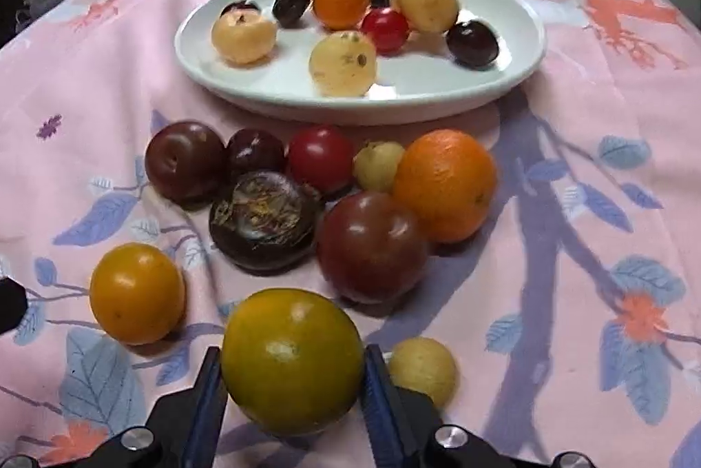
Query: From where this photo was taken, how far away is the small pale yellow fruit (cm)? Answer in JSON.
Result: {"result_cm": 12.1}
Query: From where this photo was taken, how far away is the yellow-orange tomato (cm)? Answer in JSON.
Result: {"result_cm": 10.0}
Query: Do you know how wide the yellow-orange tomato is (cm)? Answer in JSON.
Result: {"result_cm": 3.8}
